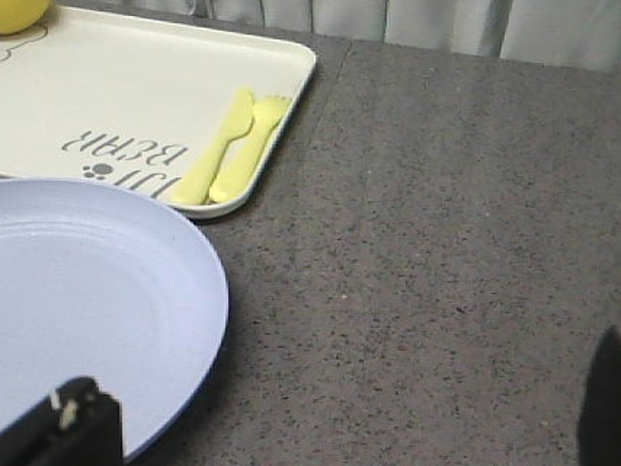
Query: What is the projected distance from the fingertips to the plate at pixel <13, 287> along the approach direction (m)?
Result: Approximately 0.259m
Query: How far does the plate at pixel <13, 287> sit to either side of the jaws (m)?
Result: Left 0.179m
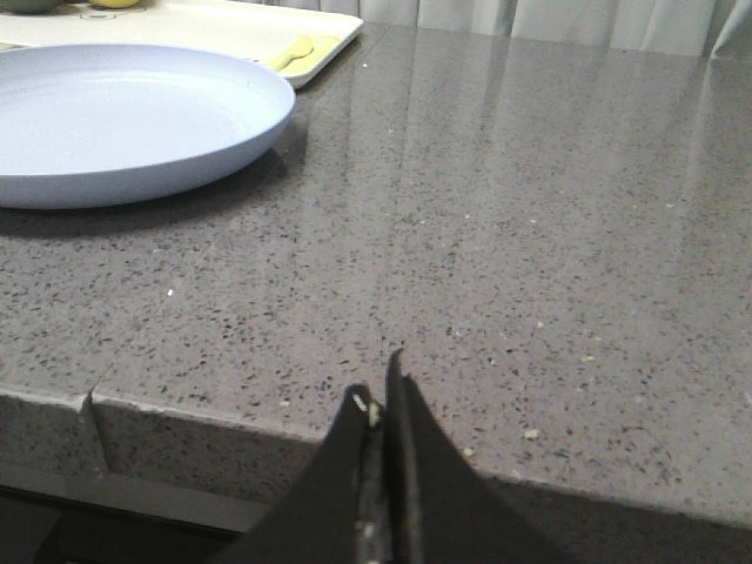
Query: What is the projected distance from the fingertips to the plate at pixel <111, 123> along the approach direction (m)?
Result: Approximately 0.274m
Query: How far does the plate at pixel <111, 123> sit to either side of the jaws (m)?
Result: Left 0.169m
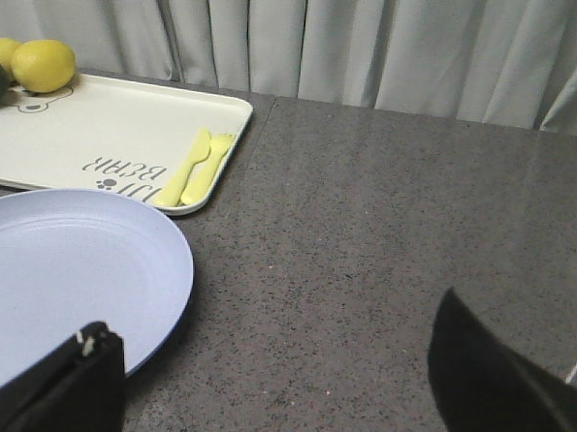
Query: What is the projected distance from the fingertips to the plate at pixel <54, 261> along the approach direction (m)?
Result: Approximately 0.260m
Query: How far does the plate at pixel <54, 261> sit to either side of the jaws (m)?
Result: Left 0.177m
